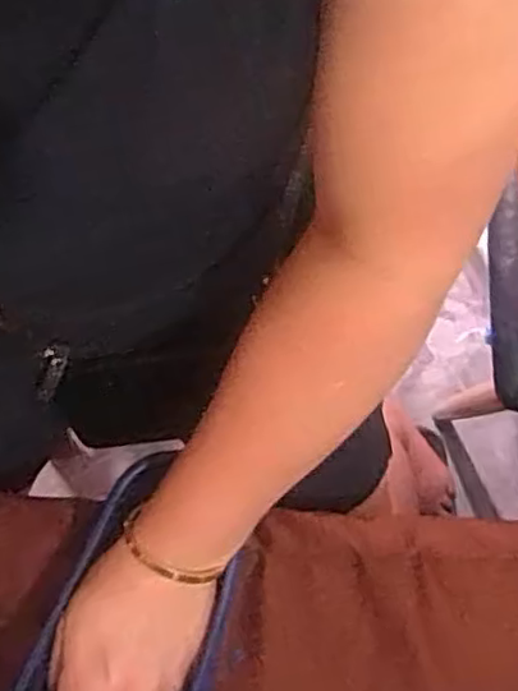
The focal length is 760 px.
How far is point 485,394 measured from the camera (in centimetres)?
110.5

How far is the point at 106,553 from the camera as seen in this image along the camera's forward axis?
0.430 meters

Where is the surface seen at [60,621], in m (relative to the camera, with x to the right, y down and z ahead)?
(-0.104, 0.144, 0.424)

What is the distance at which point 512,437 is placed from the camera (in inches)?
44.31

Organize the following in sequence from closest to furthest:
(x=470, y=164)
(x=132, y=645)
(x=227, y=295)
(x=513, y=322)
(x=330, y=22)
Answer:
(x=330, y=22)
(x=470, y=164)
(x=132, y=645)
(x=227, y=295)
(x=513, y=322)

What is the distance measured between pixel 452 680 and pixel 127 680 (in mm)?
193

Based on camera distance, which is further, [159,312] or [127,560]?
[159,312]

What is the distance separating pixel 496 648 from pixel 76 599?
24.7 centimetres

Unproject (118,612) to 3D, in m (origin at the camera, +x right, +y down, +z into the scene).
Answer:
(-0.072, 0.137, 0.413)

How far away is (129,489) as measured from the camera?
0.447 metres

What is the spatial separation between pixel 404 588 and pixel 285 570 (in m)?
0.074

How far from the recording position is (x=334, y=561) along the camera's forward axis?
19.34 inches

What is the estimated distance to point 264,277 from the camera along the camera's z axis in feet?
1.540

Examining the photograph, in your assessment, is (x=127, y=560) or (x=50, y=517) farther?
(x=50, y=517)

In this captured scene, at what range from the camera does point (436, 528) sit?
49.0cm

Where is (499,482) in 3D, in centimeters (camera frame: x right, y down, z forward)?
(35.1, 19.5, 111.1)

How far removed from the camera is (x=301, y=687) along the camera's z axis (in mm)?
481

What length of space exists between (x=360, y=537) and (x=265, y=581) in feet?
0.215

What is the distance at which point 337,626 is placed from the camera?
19.08 inches

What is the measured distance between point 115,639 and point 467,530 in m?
0.222

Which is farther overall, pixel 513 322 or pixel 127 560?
pixel 513 322

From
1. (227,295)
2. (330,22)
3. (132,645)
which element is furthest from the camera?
(227,295)

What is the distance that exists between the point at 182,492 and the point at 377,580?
0.509 feet
